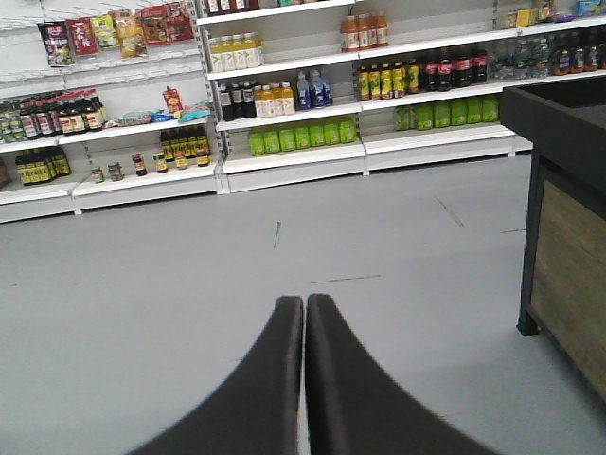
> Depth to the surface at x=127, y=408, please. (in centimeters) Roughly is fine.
Roughly 139 centimeters.
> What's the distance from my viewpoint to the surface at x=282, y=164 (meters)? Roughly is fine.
It's about 2.87 meters away.
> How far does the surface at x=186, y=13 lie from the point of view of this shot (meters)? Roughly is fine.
Estimated at 2.87 meters.
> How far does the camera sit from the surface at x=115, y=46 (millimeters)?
Approximately 2956 millimeters.
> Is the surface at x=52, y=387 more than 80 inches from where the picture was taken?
No
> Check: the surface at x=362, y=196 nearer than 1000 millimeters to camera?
No
